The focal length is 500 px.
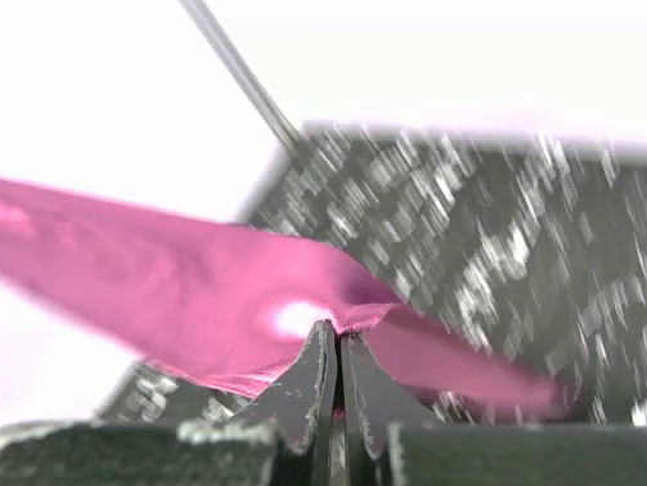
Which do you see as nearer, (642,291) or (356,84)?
(642,291)

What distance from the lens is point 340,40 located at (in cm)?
78.2

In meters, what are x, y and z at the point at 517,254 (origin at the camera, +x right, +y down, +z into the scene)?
(0.258, 0.015, 0.654)

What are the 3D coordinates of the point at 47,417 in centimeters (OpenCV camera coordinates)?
(-45.8, 29.1, 83.0)

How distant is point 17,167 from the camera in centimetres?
73.5

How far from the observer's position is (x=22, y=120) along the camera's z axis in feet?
2.391

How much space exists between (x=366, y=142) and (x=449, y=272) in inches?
14.24

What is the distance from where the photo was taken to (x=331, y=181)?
0.924 meters

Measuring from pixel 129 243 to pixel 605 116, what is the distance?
63.7cm

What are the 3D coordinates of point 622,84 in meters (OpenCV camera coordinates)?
(0.353, -0.187, 0.580)

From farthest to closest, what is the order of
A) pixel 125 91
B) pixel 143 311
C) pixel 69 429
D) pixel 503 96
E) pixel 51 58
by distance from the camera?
1. pixel 125 91
2. pixel 51 58
3. pixel 503 96
4. pixel 143 311
5. pixel 69 429

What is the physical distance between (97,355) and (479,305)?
0.648 meters

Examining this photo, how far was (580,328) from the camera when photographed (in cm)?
55.6

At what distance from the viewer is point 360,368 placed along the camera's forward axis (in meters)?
0.104

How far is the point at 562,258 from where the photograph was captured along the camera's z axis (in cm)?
61.9

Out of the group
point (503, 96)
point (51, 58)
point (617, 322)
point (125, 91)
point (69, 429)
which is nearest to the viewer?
point (69, 429)

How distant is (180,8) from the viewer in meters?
0.864

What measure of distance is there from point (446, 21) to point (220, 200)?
543 millimetres

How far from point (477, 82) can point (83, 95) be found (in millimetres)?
586

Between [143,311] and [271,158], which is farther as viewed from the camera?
[271,158]

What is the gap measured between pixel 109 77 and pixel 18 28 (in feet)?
0.426

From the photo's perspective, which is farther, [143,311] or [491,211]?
[491,211]

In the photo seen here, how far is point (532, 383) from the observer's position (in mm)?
540
